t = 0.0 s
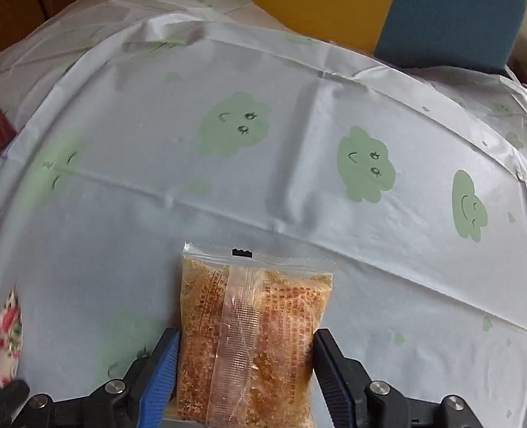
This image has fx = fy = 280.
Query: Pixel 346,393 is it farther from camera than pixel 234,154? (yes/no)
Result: No
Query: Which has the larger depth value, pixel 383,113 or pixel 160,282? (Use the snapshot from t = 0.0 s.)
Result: Pixel 383,113
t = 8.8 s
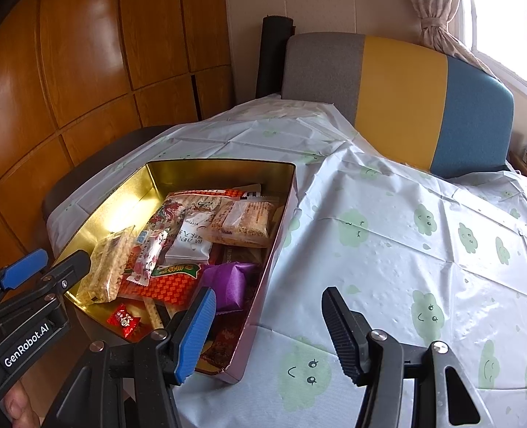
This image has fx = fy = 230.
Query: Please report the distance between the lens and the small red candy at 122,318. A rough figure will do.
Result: Around 176 mm
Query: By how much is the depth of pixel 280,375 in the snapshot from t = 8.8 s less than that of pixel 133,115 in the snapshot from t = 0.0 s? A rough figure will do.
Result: 29 mm
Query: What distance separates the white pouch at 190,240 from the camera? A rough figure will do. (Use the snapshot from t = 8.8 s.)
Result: Around 226 mm
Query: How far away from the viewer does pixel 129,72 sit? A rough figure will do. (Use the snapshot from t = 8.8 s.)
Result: Around 719 mm
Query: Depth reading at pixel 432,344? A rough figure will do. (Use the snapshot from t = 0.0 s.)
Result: Around 126 mm
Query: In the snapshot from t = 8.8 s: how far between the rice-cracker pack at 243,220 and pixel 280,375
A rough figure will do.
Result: Around 152 mm
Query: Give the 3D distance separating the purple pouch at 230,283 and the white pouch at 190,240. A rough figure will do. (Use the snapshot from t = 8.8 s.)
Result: Around 81 mm
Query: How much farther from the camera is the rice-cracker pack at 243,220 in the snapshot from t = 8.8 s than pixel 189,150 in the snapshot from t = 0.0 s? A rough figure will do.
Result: 60 mm
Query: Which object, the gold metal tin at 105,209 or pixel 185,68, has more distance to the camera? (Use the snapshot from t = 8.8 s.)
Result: Pixel 185,68
